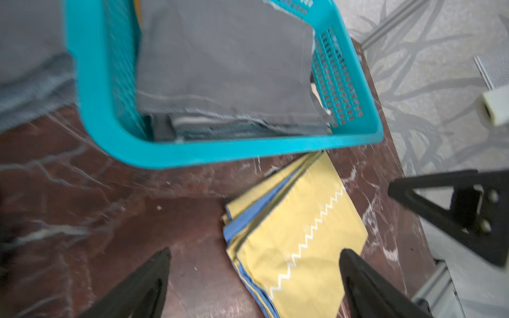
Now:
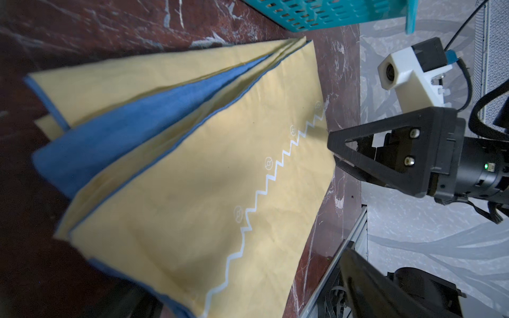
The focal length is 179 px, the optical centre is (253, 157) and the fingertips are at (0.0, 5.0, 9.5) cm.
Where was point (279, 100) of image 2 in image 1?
[308, 190]
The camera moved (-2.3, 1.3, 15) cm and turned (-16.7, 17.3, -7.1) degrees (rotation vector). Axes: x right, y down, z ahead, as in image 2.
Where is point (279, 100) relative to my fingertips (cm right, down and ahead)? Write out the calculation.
In image 1: (308, 190)
Lens distortion: small, but non-square pixels can throw off triangulation
Estimated depth: about 16.7 cm
Right of the camera: about 2.4 cm
Down from the camera: about -5.1 cm
From the fingertips = (right, down, depth) - fingertips = (2.4, -5.1, 16.7) - (0.0, 5.0, 9.5) = (2.4, -10.1, 7.2) cm
Is that point where the fingertips would close? no
